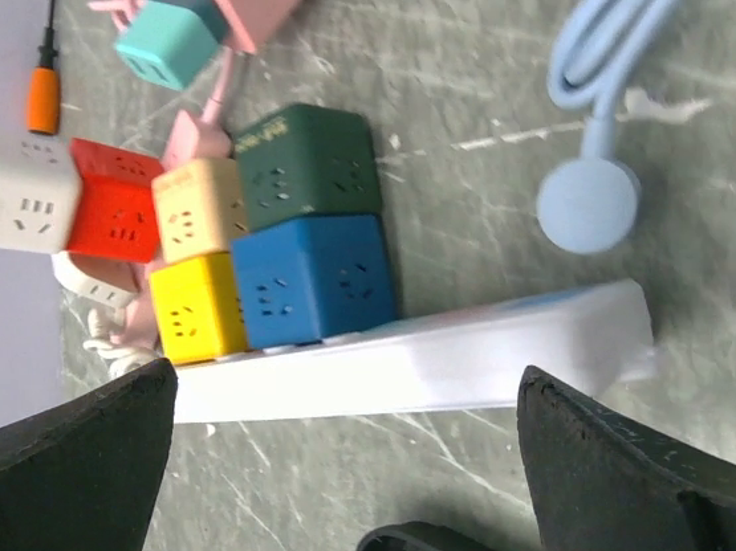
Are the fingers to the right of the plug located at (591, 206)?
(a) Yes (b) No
b
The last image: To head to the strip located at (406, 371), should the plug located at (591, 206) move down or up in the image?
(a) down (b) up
a
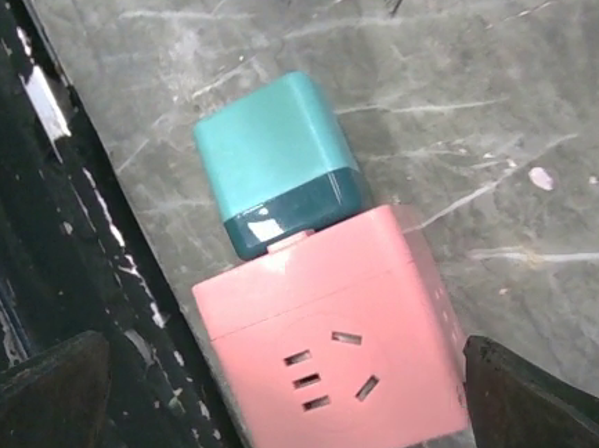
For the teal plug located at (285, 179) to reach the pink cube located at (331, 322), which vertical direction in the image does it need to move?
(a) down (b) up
a
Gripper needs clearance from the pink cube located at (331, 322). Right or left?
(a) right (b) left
b
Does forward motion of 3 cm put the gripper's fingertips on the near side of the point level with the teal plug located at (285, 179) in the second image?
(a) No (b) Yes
b
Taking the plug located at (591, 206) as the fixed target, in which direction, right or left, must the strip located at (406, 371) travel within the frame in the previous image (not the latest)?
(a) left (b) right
b
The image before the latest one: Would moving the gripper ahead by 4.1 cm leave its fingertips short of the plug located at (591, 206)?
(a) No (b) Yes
b
